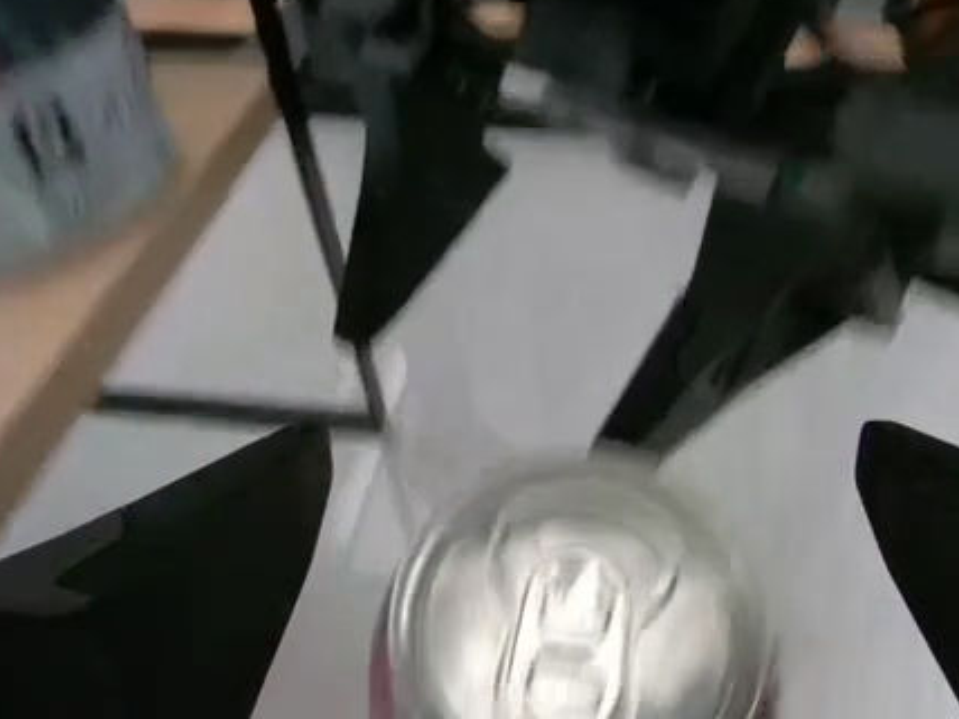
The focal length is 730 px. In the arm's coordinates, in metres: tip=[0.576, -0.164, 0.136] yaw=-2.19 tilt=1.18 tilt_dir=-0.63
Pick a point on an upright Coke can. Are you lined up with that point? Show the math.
Upright Coke can: at (570, 601)
Where the gripper would land, going straight down: (578, 557)
Gap right in the image ≈ -0.002 m
Gap up in the image ≈ -0.006 m
Image right, in the arm's axes = (cos(yaw), sin(yaw)) = (cos(-2.19), sin(-2.19)) = (-0.580, -0.814)
Image up, in the arm's axes = (-sin(yaw), cos(yaw)) = (0.814, -0.580)
Move = gap right × image right + gap up × image up = -0.002 × (-0.580, -0.814) + (-0.006) × (0.814, -0.580) = (-0.004, 0.005) m
Target = tip + move = (0.576, -0.164) + (-0.004, 0.005) = (0.572, -0.159) m
Distance to move = √((-0.004)² + 0.005²) = 0.006 m
Lined up (within 0.02 m)? 0.006 < 0.02, so yes
